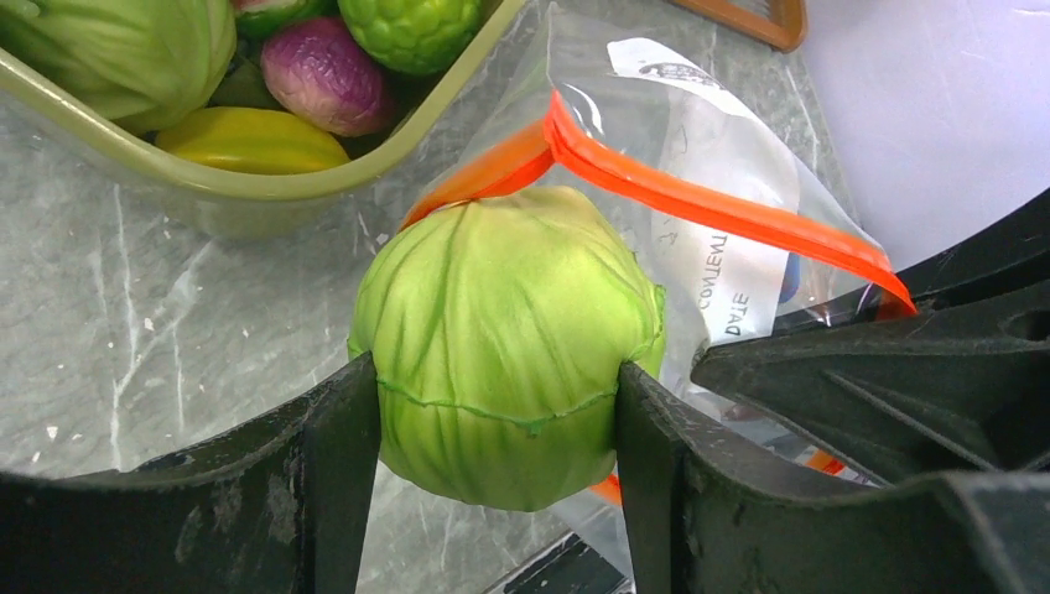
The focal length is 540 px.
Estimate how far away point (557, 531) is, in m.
0.41
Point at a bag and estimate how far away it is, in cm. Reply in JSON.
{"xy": [701, 210], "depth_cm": 12.9}
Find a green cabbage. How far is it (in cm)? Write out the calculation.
Location: (508, 309)
Opposite edges: (470, 203), (560, 498)
Apparent size = √((560 - 470)² + (498 - 203)²) = 308 px
True size ≈ 7.8 cm
Depth = focal length · true size / apparent size = 540 · 7.8 / 308 = 13.7 cm
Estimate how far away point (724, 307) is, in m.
0.16
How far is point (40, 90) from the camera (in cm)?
15.2
